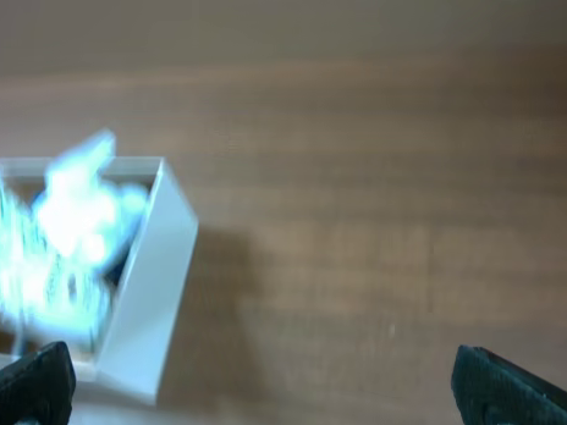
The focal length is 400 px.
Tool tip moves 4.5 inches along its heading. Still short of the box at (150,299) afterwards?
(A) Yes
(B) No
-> A
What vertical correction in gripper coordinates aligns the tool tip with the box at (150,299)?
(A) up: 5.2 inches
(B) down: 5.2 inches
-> B
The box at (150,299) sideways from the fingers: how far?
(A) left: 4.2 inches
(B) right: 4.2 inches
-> A
